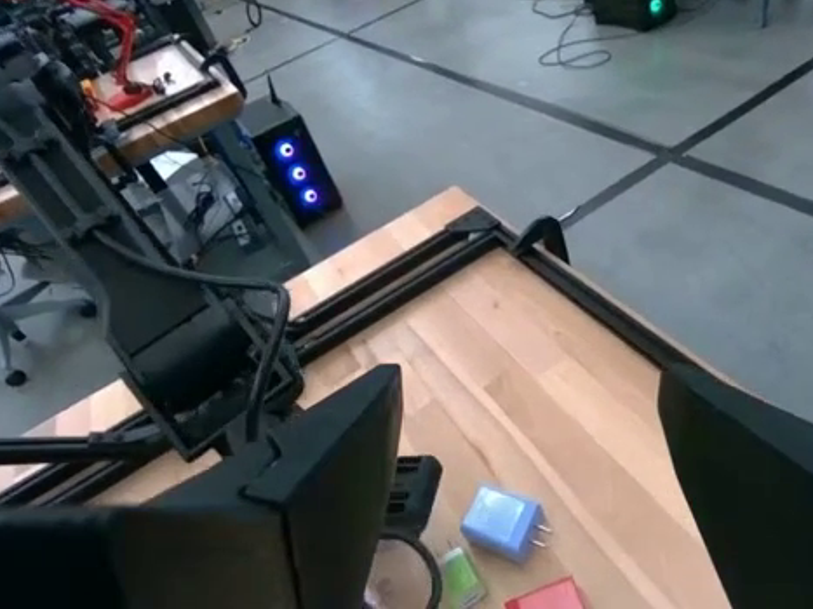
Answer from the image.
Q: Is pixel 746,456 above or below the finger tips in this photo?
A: Below.
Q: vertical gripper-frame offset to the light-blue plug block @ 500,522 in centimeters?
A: 28.4 cm down.
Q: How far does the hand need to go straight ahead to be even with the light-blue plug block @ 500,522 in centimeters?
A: Roughly 27.1 cm.
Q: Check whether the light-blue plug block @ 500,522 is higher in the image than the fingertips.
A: No.
